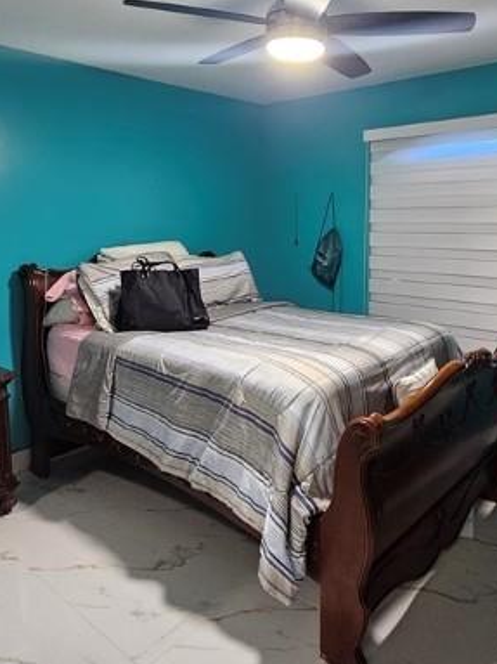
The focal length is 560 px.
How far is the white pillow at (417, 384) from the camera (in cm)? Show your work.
Edge pixels: (393, 397), (436, 364)
True span: about 22.5 cm
Apparent span = sqrt((436 - 393)^2 + (397 - 364)^2) = 54 px
Depth = focal length * true span / apparent span = 560 * 22.5 / 54 = 233.3 cm
